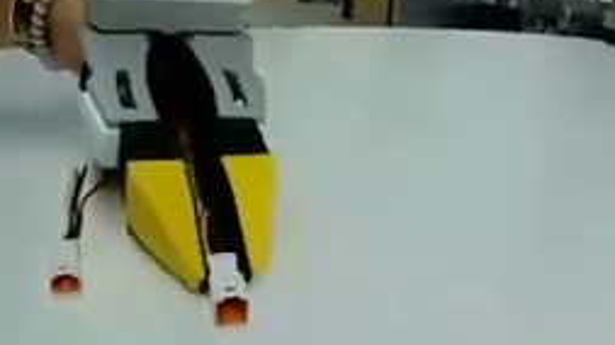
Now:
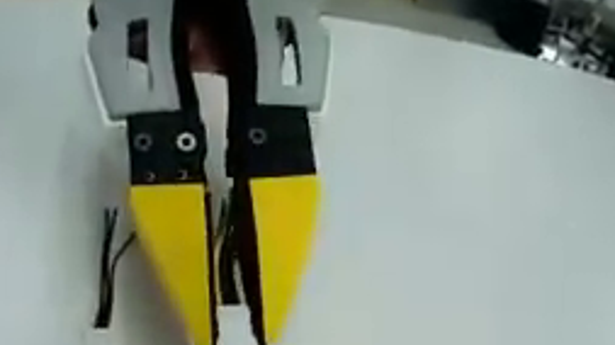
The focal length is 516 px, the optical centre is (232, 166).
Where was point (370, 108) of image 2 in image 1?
[332, 79]
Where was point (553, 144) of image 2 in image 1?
[522, 84]
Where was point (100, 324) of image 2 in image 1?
[72, 244]
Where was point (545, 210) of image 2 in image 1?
[521, 125]
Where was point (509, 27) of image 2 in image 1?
hidden
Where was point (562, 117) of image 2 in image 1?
[531, 67]
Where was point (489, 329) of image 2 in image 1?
[477, 209]
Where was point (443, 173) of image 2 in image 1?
[410, 111]
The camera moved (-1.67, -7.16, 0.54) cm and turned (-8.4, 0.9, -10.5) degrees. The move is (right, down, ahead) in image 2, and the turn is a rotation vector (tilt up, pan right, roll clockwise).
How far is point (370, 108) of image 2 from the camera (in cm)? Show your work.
In image 1: (332, 79)
Lens distortion: small
With the camera's turn undone = (332, 79) rotated by (8.4, -0.9, 10.5) degrees = (349, 19)
Disparity in y = 19 - 108 = -89 px
Pixels from centre = 19 - 166 = -147 px
Depth = (focal length · move down - pixels from centre · move ahead) / disparity = (516 · (-7.16) - (-147) · 0.54) / (-89) = (-3694.56 - (-79.38)) / (-89) = -3615.18 / (-89) = 40.6 cm
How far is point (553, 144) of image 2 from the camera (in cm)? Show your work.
In image 1: (522, 84)
Lens distortion: too large to triangulate
Estimated depth ≈ 43.5 cm
